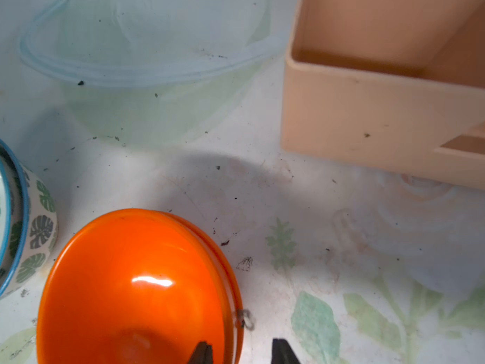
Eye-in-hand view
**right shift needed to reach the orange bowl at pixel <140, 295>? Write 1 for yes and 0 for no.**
0

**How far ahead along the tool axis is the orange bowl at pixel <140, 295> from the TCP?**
3.9 cm

